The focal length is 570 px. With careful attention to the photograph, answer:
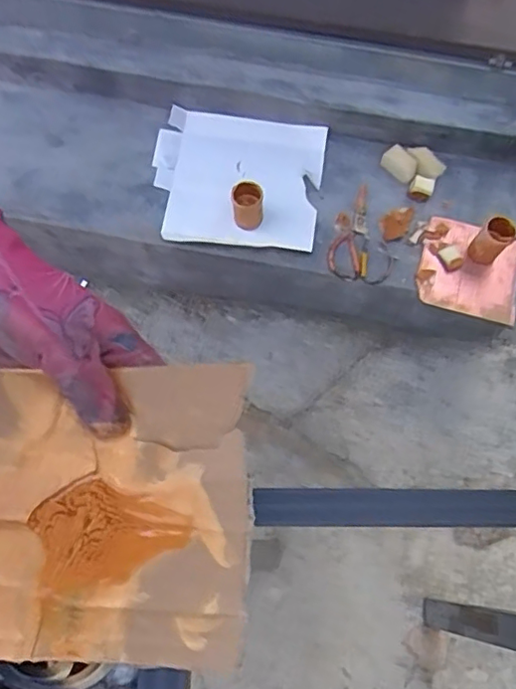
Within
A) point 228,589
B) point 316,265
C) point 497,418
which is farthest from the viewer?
point 497,418

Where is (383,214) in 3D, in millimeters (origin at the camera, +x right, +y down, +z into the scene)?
(233, -242, 1066)

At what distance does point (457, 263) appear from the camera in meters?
1.037

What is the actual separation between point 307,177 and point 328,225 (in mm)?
104

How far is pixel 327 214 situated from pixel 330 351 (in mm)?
283

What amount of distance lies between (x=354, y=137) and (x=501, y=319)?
44.0 cm

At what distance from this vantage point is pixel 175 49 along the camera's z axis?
41.01 inches

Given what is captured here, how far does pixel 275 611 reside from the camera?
1.056m

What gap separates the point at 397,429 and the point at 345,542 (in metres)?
0.250

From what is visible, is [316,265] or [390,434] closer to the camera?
[316,265]

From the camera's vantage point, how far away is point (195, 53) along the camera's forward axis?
41.15 inches

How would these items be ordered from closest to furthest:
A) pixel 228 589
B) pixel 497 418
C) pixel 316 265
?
pixel 228 589 → pixel 316 265 → pixel 497 418

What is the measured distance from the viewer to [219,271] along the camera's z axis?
109.4cm

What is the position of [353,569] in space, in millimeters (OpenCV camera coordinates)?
(181, 426, 1080)

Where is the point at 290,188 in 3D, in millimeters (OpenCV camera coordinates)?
(62, -294, 1080)

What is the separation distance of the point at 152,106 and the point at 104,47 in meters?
0.132

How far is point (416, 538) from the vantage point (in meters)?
1.091

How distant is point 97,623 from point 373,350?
0.979 metres

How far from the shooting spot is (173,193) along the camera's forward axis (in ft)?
3.457

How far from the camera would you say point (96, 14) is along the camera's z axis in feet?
3.402

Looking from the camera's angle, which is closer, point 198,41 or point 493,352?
point 198,41

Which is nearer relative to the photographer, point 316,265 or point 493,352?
point 316,265

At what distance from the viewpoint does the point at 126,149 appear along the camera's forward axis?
107.3cm
